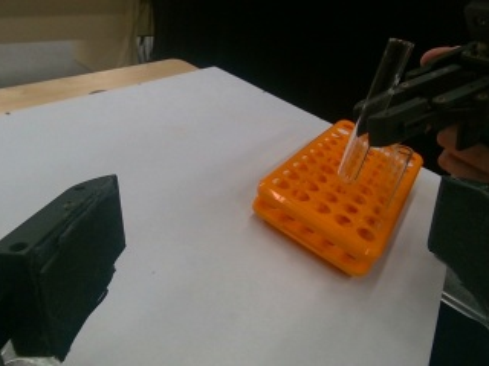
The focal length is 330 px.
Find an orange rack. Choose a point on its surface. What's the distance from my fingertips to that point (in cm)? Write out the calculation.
Where the fingertips would meet: at (271, 201), depth ≈ 11.2 cm
Orange rack: at (336, 215), depth ≈ 30.1 cm
Ahead = object depth − fingertip depth = 30.1 − 11.2 = 18.9 cm
Right of the fingertips ≈ 7.8 cm
Down from the fingertips ≈ 2.4 cm
Straight-line distance = √(ahead² + right² + down²) = √(18.9² + 7.8² + 2.4²) = 20.6 cm
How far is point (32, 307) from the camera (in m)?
0.06
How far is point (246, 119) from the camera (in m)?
0.52
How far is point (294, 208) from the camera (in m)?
0.30
